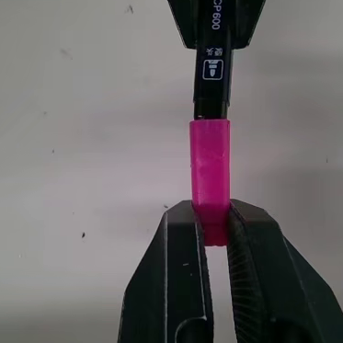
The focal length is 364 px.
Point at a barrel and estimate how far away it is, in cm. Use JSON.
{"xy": [213, 82], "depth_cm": 9.6}
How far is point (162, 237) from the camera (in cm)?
7.9
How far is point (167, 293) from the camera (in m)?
0.064
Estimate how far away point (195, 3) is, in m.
0.097
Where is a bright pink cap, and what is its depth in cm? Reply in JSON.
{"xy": [209, 168], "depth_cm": 9.4}
